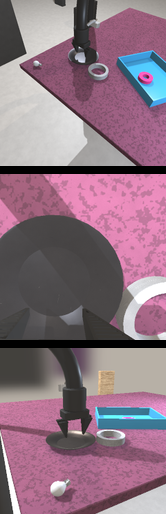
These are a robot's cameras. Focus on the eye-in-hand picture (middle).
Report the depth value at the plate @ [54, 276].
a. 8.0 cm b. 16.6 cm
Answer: b
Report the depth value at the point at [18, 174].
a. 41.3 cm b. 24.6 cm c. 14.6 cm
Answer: c
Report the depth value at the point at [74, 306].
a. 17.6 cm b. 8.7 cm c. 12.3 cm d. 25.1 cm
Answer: a
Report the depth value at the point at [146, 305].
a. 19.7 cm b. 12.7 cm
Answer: a
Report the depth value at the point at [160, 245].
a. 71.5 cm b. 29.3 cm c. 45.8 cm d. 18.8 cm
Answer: d
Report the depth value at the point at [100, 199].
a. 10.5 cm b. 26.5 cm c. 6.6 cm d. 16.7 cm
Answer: d
